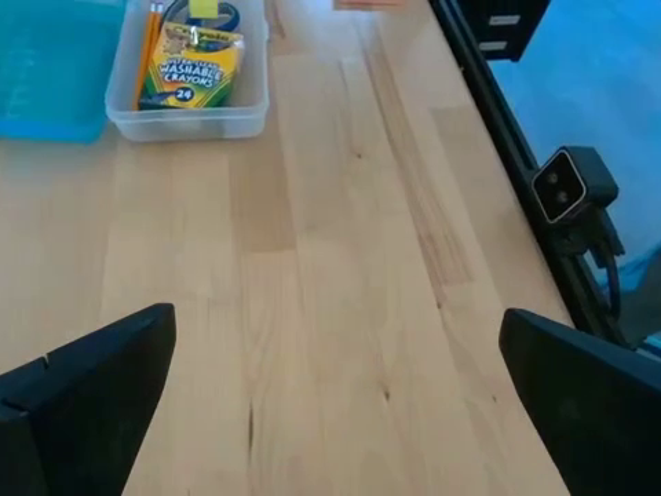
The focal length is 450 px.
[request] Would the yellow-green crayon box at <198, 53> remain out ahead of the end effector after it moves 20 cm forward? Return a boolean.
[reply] True
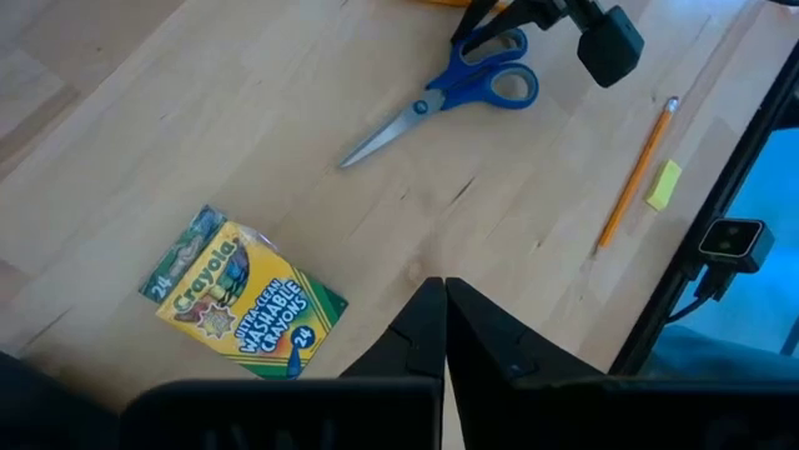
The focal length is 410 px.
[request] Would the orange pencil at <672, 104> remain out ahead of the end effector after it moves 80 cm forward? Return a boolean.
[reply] False
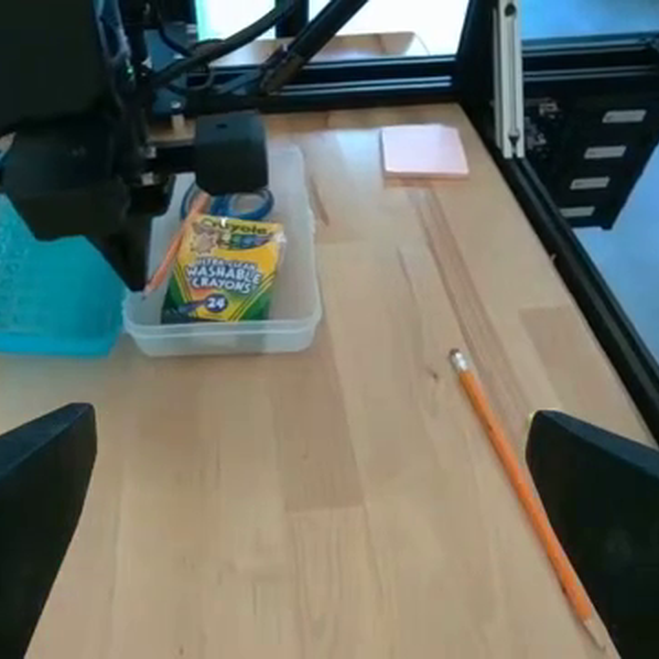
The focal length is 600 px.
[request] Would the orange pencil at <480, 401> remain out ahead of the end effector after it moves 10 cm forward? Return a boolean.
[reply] True
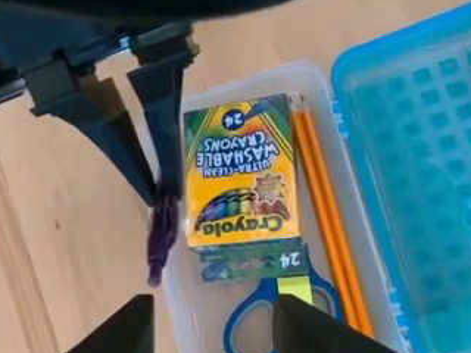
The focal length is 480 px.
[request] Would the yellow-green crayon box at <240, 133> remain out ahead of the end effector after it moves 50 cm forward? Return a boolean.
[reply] False
